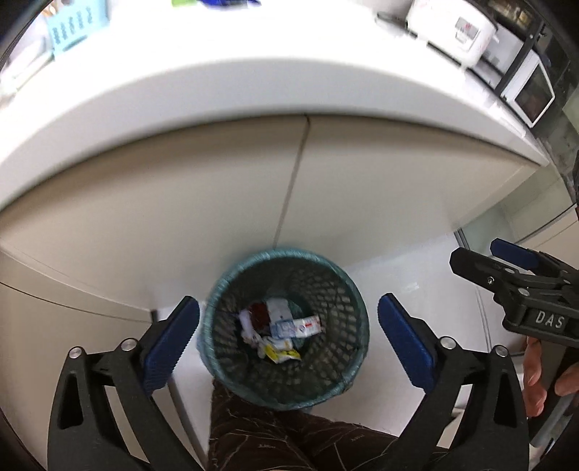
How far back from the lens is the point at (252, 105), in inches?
4.2 inches.
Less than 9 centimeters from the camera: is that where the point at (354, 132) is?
No.
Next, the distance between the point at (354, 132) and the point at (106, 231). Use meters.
Around 0.274 meters.
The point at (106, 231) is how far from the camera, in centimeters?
18.9 centimeters or so.
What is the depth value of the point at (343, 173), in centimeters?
It's roughly 23.0 centimeters from the lens.
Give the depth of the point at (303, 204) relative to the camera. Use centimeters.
That's 27.0 centimeters.
